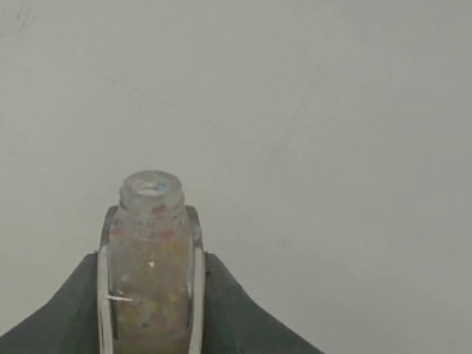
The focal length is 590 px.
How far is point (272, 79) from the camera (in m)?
0.54
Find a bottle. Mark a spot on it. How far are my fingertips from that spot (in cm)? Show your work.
Where the fingertips would meet: pixel (152, 266), depth ≈ 14.9 cm
Bottle: pixel (151, 252), depth ≈ 11.3 cm
Ahead = object depth − fingertip depth = 11.3 − 14.9 = -3.6 cm
Right of the fingertips ≈ 0.0 cm
Down from the fingertips ≈ -0.7 cm
Straight-line distance = √(ahead² + right² + down²) = √((-3.6)² + 0.0² + (-0.7)²) = 3.7 cm
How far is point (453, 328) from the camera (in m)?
0.44
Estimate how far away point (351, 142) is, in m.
0.50
